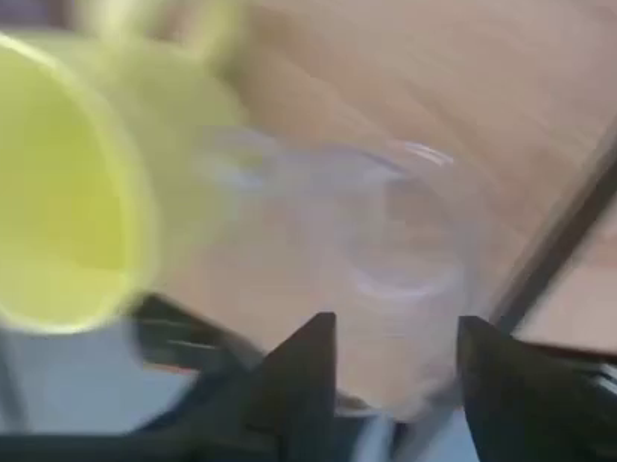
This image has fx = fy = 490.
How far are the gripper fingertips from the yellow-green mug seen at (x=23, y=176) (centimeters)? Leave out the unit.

14.6

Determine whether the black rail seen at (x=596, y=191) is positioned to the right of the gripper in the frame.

Yes.

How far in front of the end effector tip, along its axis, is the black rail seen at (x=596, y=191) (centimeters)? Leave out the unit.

6.2

